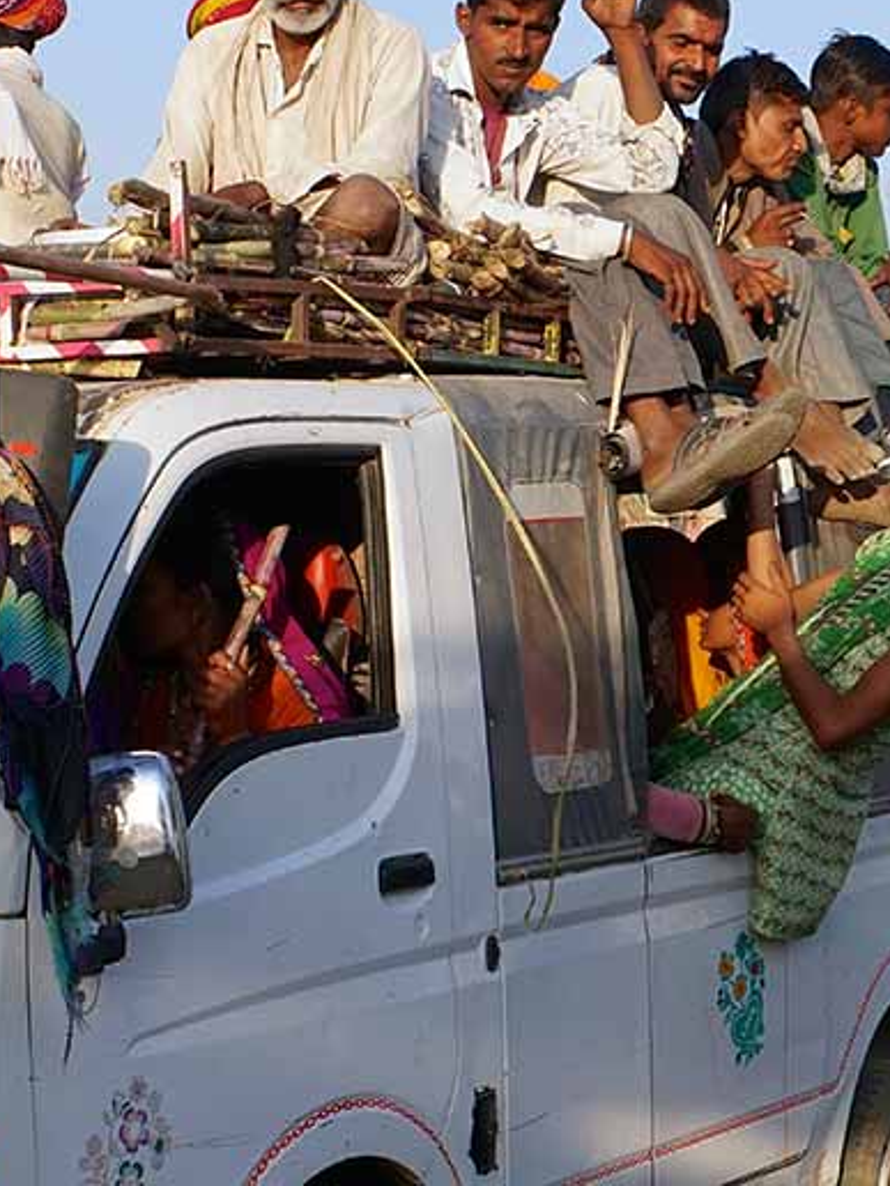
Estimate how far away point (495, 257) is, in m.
5.363
